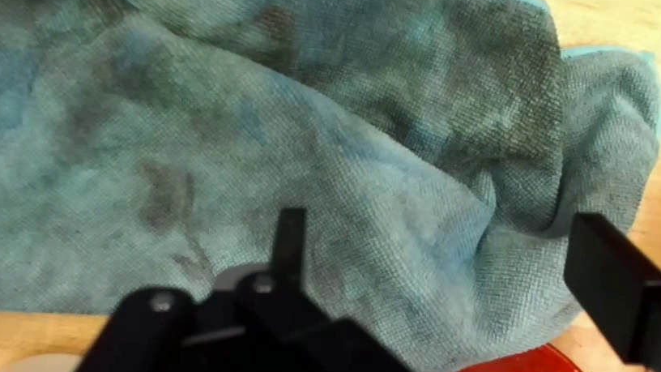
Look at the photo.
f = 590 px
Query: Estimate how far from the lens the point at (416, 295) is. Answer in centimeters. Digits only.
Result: 25.2
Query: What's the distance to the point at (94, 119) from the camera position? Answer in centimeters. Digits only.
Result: 24.7
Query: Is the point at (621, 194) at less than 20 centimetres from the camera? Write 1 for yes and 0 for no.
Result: 0
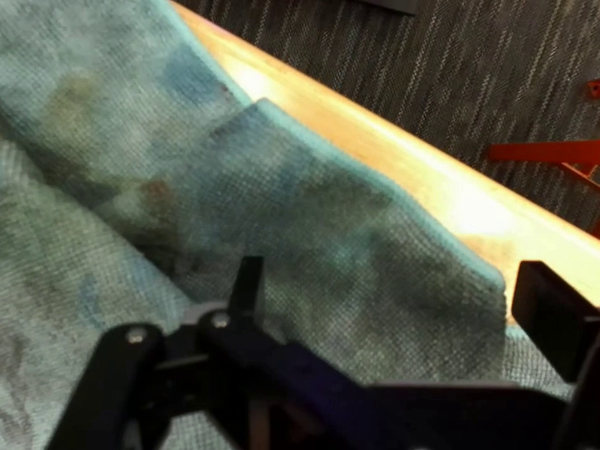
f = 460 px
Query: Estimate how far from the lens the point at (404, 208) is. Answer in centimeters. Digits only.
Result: 14.4
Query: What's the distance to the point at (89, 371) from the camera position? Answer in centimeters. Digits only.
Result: 9.4
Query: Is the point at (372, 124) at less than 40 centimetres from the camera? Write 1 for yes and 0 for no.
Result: 1
